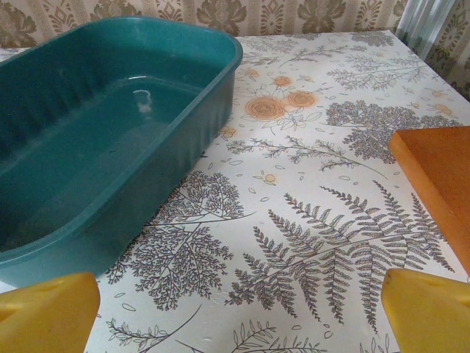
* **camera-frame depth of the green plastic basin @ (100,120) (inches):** 10.5
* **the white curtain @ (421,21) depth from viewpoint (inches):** 15.9
